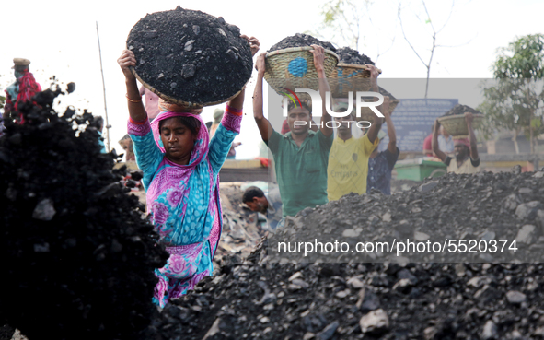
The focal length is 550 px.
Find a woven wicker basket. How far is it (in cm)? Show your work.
Pixel: (179, 100)
Endpoints: (133, 74), (233, 98)
Size in pixels = √((233 − 133)² + (98 − 74)²) = 103 px
Physical size ≈ 45.7 cm
Depth = focal length × physical size ÷ size in pixels = 550 × 45.7 ÷ 103 = 244.0 cm
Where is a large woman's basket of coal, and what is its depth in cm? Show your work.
Pixel: (190, 57)
Endpoints: (127, 39), (250, 75)
Size in pixels = √((250 − 127)² + (75 − 39)²) = 128 px
Physical size ≈ 57.5 cm
Depth = focal length × physical size ÷ size in pixels = 550 × 57.5 ÷ 128 = 247.1 cm
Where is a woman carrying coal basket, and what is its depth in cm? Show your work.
Pixel: (180, 181)
Endpoints: (129, 51), (186, 292)
Size in pixels = √((186 − 129)² + (292 − 51)²) = 248 px
Physical size ≈ 122.7 cm
Depth = focal length × physical size ÷ size in pixels = 550 × 122.7 ÷ 248 = 272.1 cm
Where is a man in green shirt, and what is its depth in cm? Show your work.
Pixel: (297, 145)
Endpoints: (303, 207), (312, 45)
Size in pixels = √((312 − 303)² + (207 − 45)²) = 162 px
Physical size ≈ 85.0 cm
Depth = focal length × physical size ÷ size in pixels = 550 × 85.0 ÷ 162 = 288.6 cm
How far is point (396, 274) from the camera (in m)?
2.089
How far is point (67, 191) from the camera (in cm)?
193.6
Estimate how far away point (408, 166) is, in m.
2.741
